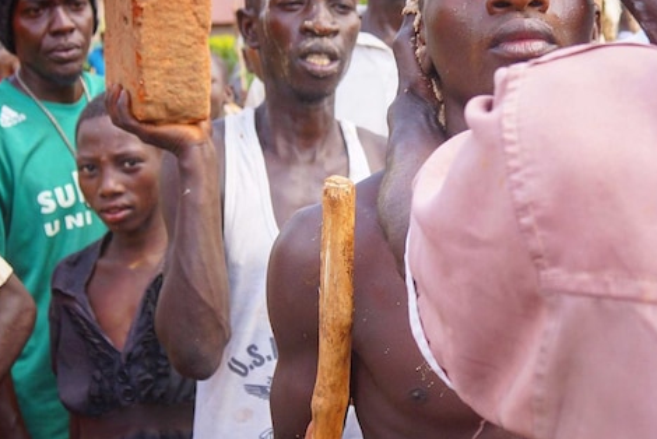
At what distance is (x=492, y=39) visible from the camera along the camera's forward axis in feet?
6.70

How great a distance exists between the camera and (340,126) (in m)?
3.45

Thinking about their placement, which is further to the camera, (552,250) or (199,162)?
(199,162)

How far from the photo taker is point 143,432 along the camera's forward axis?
127 inches

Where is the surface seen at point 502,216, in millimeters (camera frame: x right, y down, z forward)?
(167, -3, 953)

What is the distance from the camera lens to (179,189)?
297cm

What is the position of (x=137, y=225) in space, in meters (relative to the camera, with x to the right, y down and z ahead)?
(-0.68, 0.02, 3.57)

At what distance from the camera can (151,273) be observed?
3.51 metres

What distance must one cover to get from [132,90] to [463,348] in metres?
2.08

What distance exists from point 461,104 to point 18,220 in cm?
237

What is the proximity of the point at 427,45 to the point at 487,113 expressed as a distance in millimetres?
1195

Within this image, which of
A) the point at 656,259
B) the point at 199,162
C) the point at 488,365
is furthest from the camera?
the point at 199,162

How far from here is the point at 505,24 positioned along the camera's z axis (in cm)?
204

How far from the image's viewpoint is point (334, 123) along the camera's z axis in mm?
3452

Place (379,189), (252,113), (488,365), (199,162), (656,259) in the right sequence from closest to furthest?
(656,259)
(488,365)
(379,189)
(199,162)
(252,113)

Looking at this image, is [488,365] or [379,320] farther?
[379,320]

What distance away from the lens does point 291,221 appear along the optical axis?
2.32 meters

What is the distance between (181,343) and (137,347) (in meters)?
0.41

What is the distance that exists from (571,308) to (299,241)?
1.36m

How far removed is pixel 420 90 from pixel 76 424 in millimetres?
1876

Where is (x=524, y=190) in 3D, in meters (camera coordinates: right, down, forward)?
(0.18, -0.03, 0.92)

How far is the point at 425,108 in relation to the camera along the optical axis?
2075 millimetres

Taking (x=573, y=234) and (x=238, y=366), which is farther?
(x=238, y=366)
